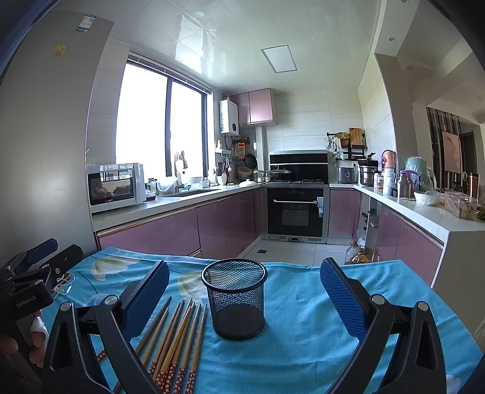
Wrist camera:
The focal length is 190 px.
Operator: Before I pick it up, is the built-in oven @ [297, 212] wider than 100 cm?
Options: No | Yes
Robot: No
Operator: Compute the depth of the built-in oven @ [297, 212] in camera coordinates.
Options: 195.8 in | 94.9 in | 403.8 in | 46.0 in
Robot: 94.9 in
